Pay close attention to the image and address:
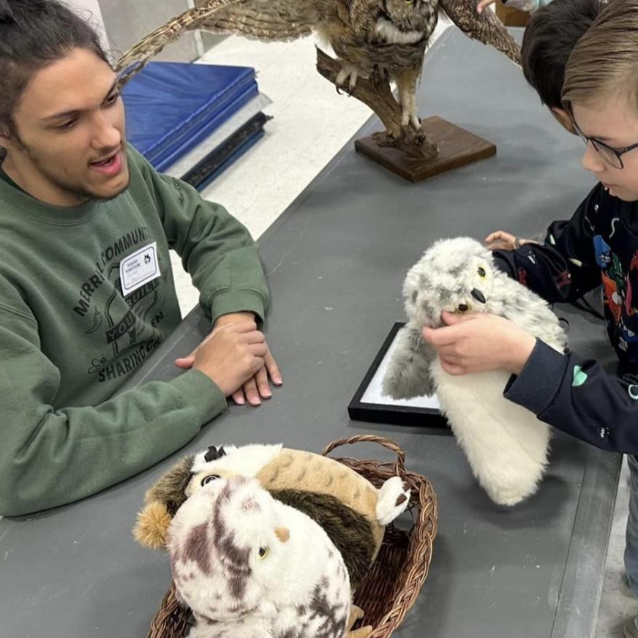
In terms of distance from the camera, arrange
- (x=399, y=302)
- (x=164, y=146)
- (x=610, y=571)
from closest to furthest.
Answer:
(x=399, y=302) < (x=610, y=571) < (x=164, y=146)

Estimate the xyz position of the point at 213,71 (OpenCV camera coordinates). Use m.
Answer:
(-0.45, -1.06, 3.65)

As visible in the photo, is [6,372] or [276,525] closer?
[276,525]

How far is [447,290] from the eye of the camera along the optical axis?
0.99 m

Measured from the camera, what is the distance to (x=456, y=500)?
1.03 m

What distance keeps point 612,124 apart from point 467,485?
1.52 ft

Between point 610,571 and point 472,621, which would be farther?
point 610,571

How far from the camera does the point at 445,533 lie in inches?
39.1

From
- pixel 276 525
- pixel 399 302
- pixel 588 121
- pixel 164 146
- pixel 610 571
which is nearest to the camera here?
pixel 276 525

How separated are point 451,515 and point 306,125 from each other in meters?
3.06

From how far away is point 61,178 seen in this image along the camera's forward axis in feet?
4.03

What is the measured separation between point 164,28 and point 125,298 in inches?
20.3

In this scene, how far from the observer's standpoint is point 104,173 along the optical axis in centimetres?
123

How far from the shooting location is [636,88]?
2.91 ft

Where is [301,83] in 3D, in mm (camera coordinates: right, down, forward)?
(-86, -1190, 4282)

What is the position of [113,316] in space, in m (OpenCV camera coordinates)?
(-0.32, 0.00, 1.35)

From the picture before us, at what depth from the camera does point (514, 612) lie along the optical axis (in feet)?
2.92

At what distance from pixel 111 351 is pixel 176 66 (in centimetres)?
267

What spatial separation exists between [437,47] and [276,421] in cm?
163

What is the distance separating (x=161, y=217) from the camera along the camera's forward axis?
1.53 m

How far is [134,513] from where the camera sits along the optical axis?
1.09 metres

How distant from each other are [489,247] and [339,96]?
296cm
